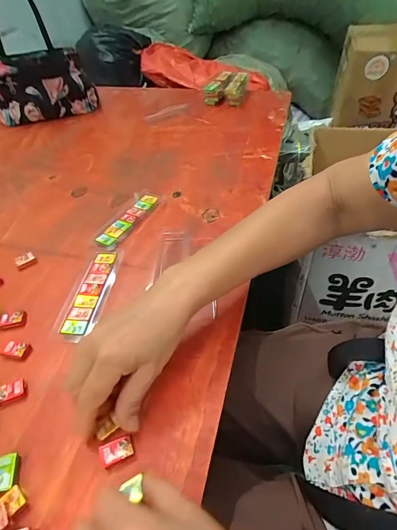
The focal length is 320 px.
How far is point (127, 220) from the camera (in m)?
0.472
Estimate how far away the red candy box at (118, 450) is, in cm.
26.6
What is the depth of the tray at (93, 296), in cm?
38.4
